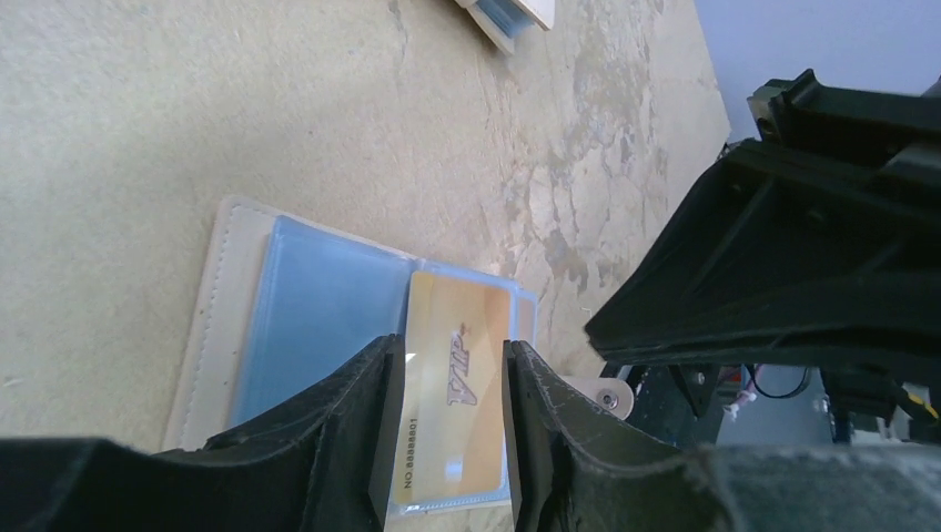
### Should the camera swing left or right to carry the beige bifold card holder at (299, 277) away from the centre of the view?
Right

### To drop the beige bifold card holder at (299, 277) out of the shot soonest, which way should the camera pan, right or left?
Right

